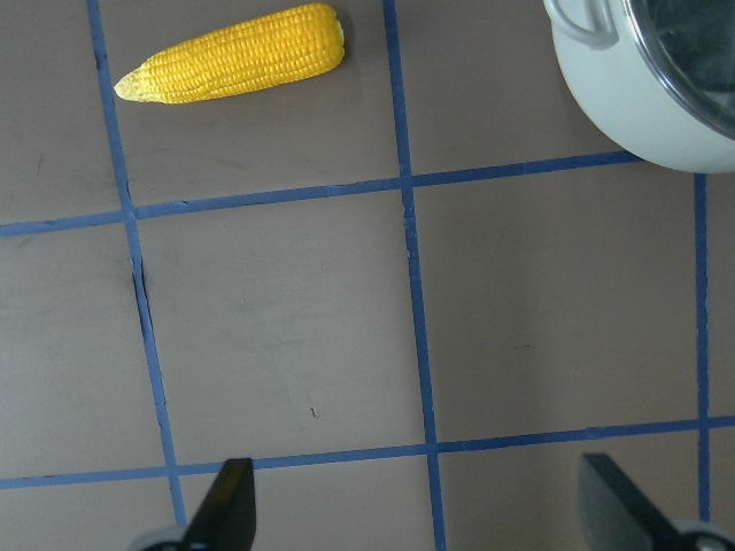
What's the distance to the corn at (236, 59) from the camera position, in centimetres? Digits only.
39.4
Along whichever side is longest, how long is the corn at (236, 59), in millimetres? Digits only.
186
